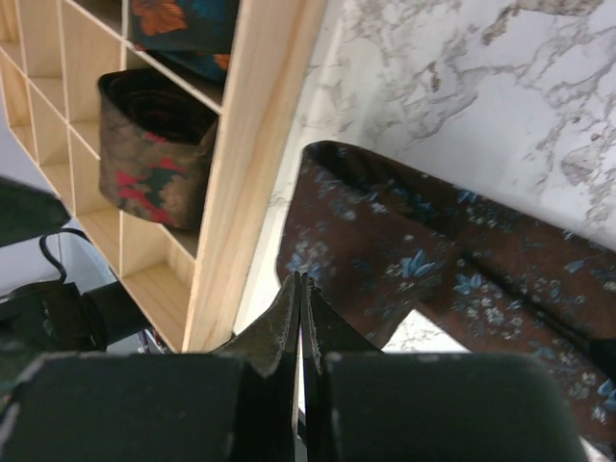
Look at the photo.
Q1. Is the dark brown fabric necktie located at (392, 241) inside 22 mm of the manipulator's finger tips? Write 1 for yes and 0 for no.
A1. 0

